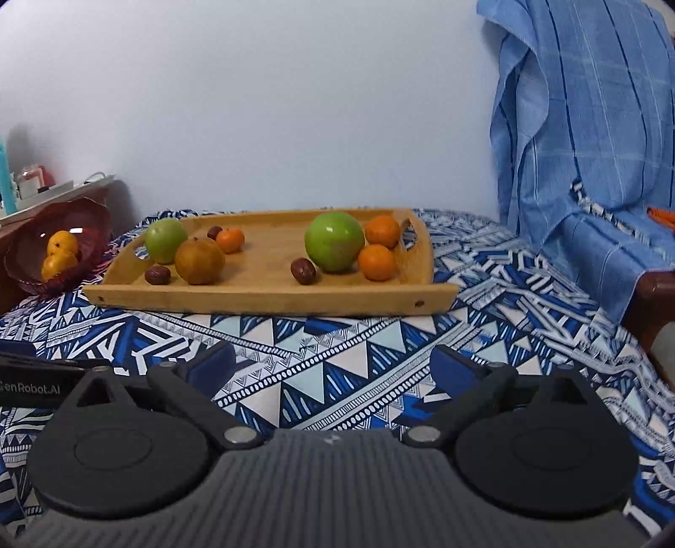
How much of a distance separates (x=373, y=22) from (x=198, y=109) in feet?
1.42

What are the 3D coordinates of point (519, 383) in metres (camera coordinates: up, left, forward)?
(-0.033, -0.054, 0.077)

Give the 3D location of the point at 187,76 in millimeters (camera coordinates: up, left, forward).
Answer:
(448, 339, 568)

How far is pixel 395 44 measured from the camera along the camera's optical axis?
52.6 cm

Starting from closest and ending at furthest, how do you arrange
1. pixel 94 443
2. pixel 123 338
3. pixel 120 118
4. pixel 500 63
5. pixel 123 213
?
1. pixel 94 443
2. pixel 123 338
3. pixel 500 63
4. pixel 120 118
5. pixel 123 213

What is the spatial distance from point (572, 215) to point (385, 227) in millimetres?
369

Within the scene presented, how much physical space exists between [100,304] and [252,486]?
0.34 meters

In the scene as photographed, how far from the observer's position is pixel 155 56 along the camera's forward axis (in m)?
0.54

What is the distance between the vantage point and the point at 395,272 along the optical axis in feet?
1.00

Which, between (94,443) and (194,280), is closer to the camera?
(94,443)

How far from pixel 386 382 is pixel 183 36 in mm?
800

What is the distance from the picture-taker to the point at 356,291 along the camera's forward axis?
0.24 metres

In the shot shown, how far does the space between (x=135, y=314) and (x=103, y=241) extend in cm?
23.9

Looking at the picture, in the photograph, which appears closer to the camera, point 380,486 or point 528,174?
point 380,486

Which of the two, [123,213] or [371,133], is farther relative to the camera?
[123,213]

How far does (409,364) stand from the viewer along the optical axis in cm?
20.8

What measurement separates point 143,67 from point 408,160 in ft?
2.27

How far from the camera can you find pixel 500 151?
22.97 inches

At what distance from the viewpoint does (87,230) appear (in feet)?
1.40

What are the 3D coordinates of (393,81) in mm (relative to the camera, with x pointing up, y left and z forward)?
(394, -123, 564)

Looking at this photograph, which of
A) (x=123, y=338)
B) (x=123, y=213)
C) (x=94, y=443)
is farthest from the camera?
(x=123, y=213)

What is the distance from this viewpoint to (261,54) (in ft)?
1.80

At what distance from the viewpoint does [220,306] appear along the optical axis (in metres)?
0.26
